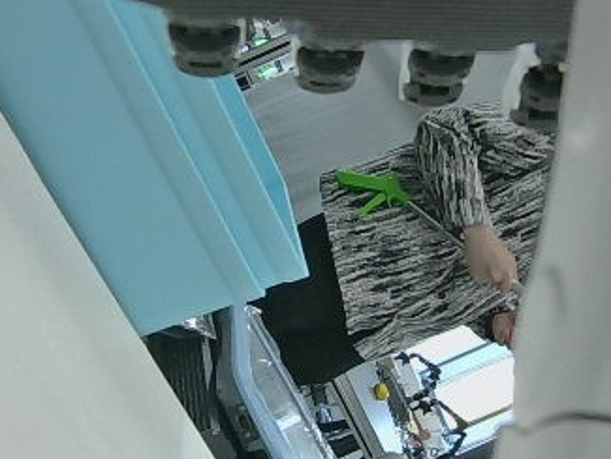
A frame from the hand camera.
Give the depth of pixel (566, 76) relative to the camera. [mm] ~80 millimetres
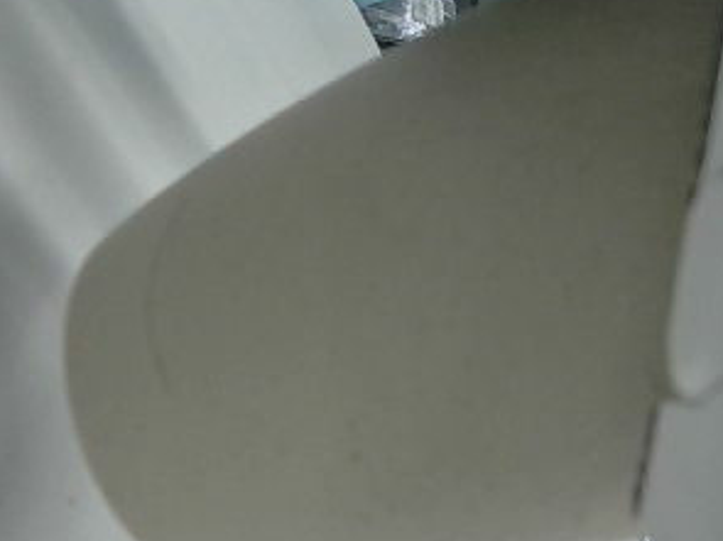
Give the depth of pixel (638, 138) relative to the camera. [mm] ~105 millimetres
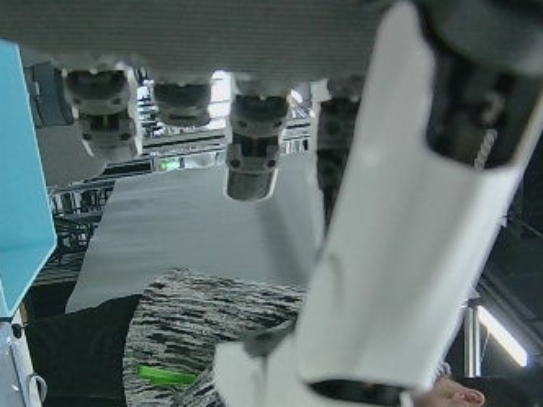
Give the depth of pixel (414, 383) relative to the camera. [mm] ~125 millimetres
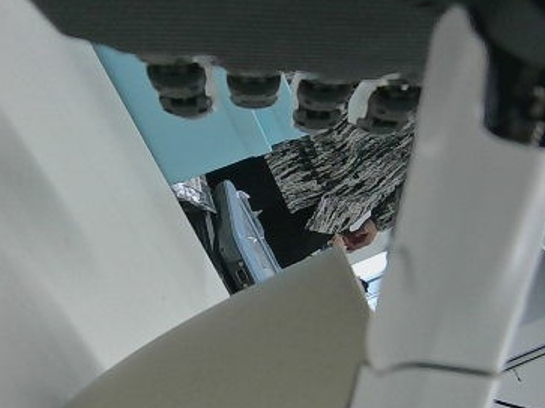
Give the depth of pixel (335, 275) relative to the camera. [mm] ~192 millimetres
